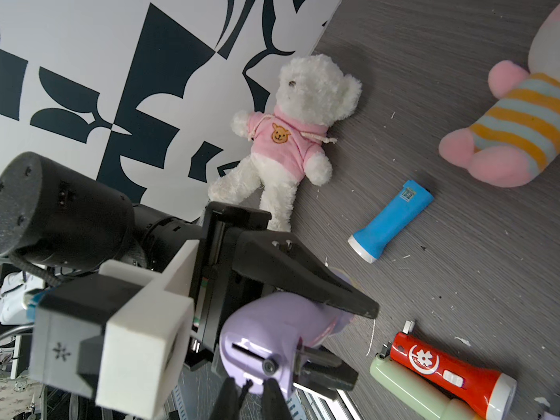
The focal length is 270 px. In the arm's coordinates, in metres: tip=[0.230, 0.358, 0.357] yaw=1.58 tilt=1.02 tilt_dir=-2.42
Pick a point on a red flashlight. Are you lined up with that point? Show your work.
Red flashlight: pixel (484, 387)
Where the gripper would land if lowered vertically: (304, 377)
Gap right in the image ≈ 0.016 m
Gap up in the image ≈ -0.045 m
Image right, in the arm's axes = (cos(yaw), sin(yaw)) = (cos(1.58), sin(1.58)) = (-0.009, 1.000)
Image up, in the arm's axes = (-sin(yaw), cos(yaw)) = (-1.000, -0.009)
Move = gap right × image right + gap up × image up = 0.016 × (-0.009, 1.000) + (-0.045) × (-1.000, -0.009) = (0.045, 0.016) m
Target = tip + move = (0.230, 0.358) + (0.045, 0.016) = (0.275, 0.374) m
Length of the move = √(0.045² + 0.016²) = 0.048 m
Lined up (within 0.02 m)? 0.048 ≥ 0.02, so no
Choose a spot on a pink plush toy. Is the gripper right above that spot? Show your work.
Pink plush toy: pixel (513, 143)
Where the gripper would land if lowered vertically: (304, 377)
Gap right in the image ≈ 0.076 m
Gap up in the image ≈ 0.173 m
Image right, in the arm's axes = (cos(yaw), sin(yaw)) = (cos(1.58), sin(1.58)) = (-0.009, 1.000)
Image up, in the arm's axes = (-sin(yaw), cos(yaw)) = (-1.000, -0.009)
Move = gap right × image right + gap up × image up = 0.076 × (-0.009, 1.000) + 0.173 × (-1.000, -0.009) = (-0.174, 0.074) m
Target = tip + move = (0.230, 0.358) + (-0.174, 0.074) = (0.056, 0.432) m
Length of the move = √((-0.174)² + 0.074²) = 0.189 m
Lined up (within 0.02 m)? 0.189 ≥ 0.02, so no
